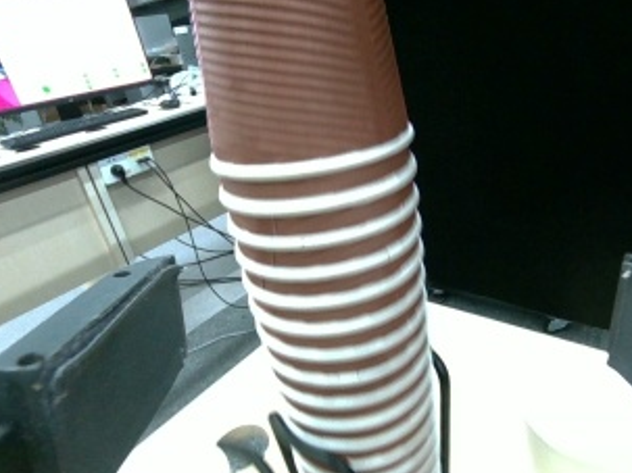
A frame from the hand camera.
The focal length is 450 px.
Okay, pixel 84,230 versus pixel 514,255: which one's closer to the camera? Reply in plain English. Measured from the camera, the closer of pixel 84,230 and pixel 514,255 is pixel 514,255.
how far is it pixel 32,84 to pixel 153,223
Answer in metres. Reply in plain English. Straight-line distance, pixel 32,84 to pixel 153,223: 0.60 m.
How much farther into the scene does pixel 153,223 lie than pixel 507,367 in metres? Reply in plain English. Relative to pixel 507,367, pixel 153,223 is further back by 1.20 m.
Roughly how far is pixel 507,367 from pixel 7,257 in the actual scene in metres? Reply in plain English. The straight-line distance between pixel 507,367 and pixel 7,257 is 1.42 m.
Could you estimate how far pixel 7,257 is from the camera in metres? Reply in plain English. Pixel 7,257 sits 1.36 m from the camera.
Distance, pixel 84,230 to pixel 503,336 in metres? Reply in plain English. The vector from pixel 84,230 to pixel 503,336 has a length of 1.38 m.
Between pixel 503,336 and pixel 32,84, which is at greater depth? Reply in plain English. Out of pixel 503,336 and pixel 32,84, the one further from the camera is pixel 32,84.
